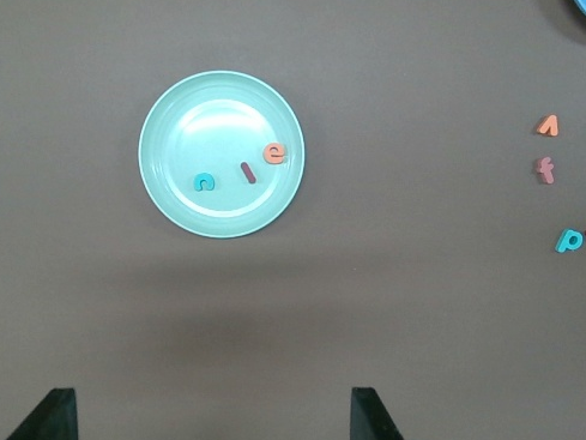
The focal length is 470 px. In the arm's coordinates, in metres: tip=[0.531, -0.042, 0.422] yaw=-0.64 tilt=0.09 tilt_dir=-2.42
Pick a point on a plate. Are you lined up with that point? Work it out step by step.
Plate: at (210, 178)
Going straight down, the gripper lands at: (242, 214)
Gap right in the image ≈ -0.039 m
Gap up in the image ≈ 0.046 m
Image right, in the arm's axes = (cos(yaw), sin(yaw)) = (cos(-0.64), sin(-0.64)) = (0.802, -0.597)
Image up, in the arm's axes = (-sin(yaw), cos(yaw)) = (0.597, 0.802)
Move = gap right × image right + gap up × image up = -0.039 × (0.802, -0.597) + 0.046 × (0.597, 0.802) = (-0.004, 0.060) m
New position = tip + move = (0.531, -0.042) + (-0.004, 0.060) = (0.527, 0.018) m
Distance to move = √((-0.004)² + 0.060²) = 0.060 m
Lined up (within 0.02 m)? 0.060 ≥ 0.02, so no
